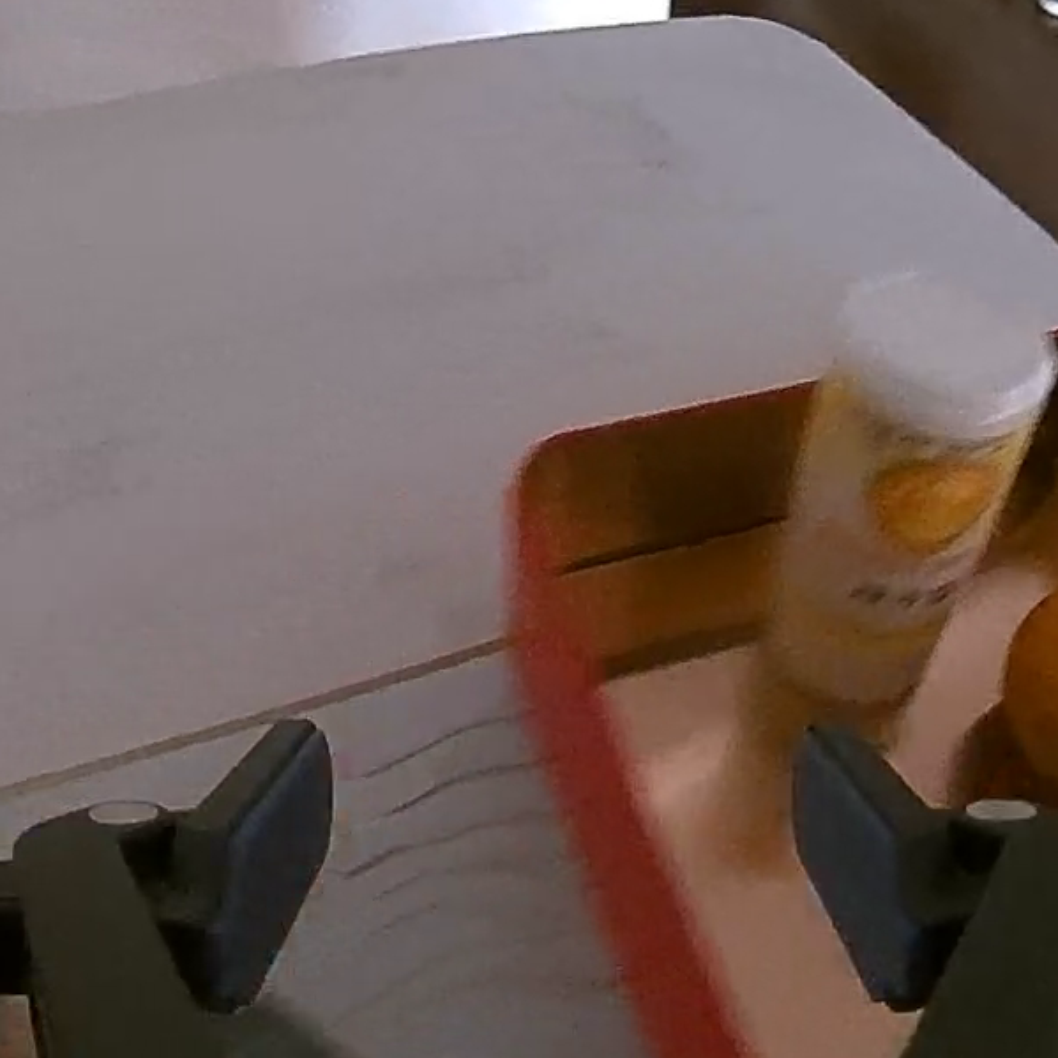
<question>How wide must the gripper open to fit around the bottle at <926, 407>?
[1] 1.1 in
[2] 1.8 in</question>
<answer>2</answer>
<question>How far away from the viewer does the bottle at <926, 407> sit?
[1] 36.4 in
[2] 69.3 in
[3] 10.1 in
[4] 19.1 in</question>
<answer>3</answer>
